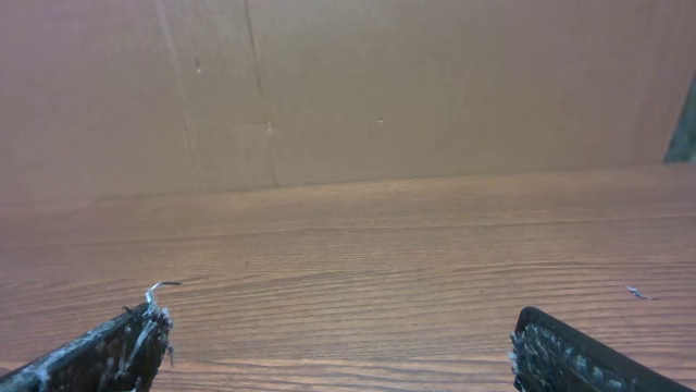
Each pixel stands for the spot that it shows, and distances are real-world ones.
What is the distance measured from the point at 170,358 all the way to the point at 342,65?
454mm

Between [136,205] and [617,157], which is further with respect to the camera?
[136,205]

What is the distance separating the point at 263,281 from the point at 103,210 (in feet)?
1.389

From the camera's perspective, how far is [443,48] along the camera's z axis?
53.7 centimetres

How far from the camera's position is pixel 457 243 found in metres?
0.436

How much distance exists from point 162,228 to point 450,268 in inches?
17.18

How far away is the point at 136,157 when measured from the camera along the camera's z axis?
2.143 ft

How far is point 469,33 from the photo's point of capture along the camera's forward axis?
1.725 ft

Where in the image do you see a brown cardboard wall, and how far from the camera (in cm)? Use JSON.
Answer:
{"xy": [413, 87], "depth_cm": 56.5}

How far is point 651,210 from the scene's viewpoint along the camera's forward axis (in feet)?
1.495

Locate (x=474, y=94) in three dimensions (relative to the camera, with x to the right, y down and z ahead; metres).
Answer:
(0.207, -0.159, 0.562)

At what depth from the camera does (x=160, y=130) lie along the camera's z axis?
62.8cm

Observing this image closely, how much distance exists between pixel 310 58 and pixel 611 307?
19.61 inches

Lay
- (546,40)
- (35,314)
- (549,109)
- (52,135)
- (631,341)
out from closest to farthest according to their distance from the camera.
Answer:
(631,341) → (35,314) → (546,40) → (549,109) → (52,135)

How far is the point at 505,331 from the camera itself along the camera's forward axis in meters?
0.310

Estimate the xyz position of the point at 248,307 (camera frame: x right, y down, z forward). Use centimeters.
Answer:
(-10.2, 11.9, 37.1)

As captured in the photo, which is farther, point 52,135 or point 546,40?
point 52,135

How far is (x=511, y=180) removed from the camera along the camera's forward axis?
578 millimetres
